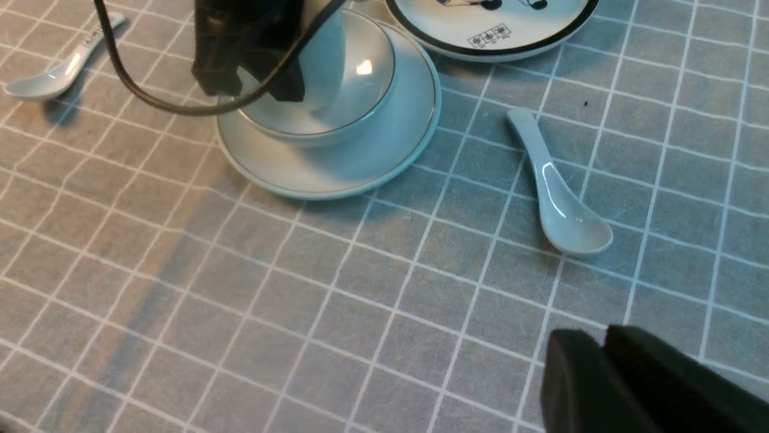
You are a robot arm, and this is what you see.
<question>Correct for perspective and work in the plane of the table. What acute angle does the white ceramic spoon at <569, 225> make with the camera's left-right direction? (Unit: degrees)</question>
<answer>~68°</answer>
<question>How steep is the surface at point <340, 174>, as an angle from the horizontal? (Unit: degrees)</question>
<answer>~13°</answer>
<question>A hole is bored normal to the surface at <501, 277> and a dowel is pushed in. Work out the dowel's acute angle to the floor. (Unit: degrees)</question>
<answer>~90°</answer>
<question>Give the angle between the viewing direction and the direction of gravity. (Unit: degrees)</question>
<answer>~27°</answer>
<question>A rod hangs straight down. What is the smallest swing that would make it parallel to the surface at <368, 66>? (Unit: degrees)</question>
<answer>~80°</answer>
